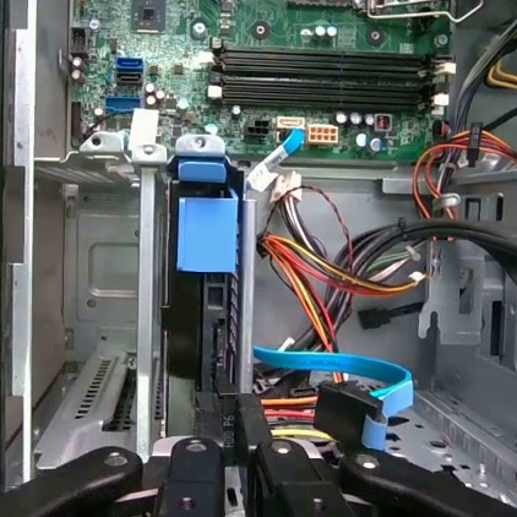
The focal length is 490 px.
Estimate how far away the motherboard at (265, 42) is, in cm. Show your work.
True size ≈ 24.2 cm
Endpoints: (71, 38), (449, 47)
Apparent size = √((449 - 71)² + (47 - 38)²) = 378 px
Depth = focal length × true size / apparent size = 490 × 24.2 / 378 = 31.4 cm
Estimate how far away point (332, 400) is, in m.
0.13
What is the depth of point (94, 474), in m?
0.10
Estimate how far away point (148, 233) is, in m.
0.17
